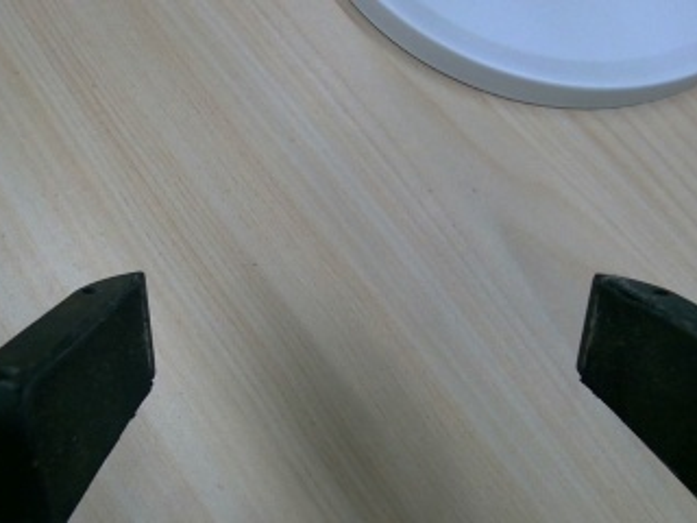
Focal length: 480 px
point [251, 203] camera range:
163 mm
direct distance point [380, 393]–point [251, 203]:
77 mm
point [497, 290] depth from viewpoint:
163 mm
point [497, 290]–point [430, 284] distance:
23 mm
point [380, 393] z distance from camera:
152 mm
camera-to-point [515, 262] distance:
166 mm
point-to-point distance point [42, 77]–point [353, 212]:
125 mm
